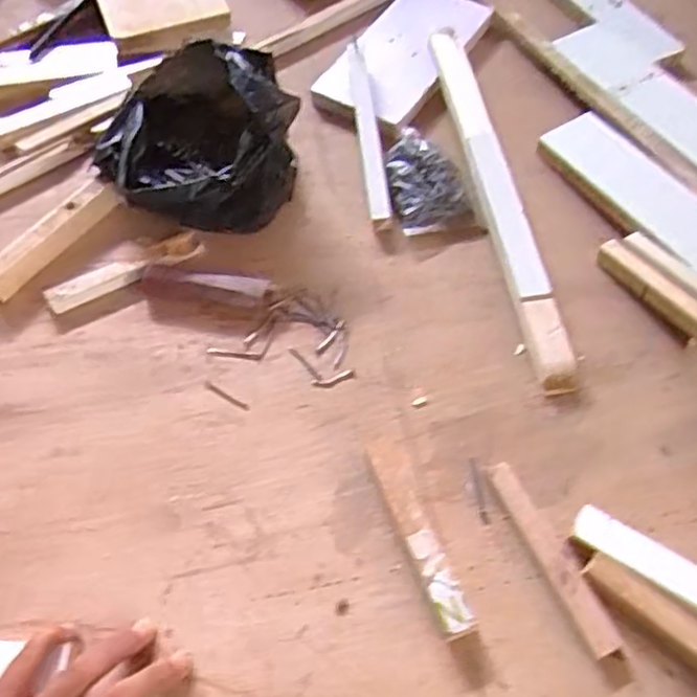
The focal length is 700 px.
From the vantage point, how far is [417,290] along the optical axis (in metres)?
0.59

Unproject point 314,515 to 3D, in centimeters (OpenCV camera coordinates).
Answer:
(-2.4, 11.8, 49.4)

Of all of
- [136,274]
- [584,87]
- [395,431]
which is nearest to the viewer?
[395,431]

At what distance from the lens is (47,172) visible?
0.64 meters

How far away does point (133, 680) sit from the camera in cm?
41.5

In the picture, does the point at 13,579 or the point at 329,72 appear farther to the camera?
the point at 329,72

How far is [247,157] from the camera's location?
22.70 inches

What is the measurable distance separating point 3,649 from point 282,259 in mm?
347

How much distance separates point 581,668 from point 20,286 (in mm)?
504

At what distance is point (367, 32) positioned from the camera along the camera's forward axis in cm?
71.6

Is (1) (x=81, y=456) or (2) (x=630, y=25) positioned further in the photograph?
(2) (x=630, y=25)

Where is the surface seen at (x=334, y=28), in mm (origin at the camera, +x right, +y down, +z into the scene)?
(-15, -332, 728)

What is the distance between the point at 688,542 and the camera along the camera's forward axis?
0.48 m

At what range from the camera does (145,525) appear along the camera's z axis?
490mm

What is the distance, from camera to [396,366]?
1.800 ft

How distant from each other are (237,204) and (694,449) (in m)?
0.41

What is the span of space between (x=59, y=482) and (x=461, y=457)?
0.953 feet

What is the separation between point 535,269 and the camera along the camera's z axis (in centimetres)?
56.4

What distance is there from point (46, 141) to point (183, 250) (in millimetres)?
180

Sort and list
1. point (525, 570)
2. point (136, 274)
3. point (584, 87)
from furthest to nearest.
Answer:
1. point (584, 87)
2. point (136, 274)
3. point (525, 570)

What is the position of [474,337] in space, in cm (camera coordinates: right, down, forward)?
(10.1, -0.9, 56.3)

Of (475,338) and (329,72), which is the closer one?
(475,338)

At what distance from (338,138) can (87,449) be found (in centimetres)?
36.5
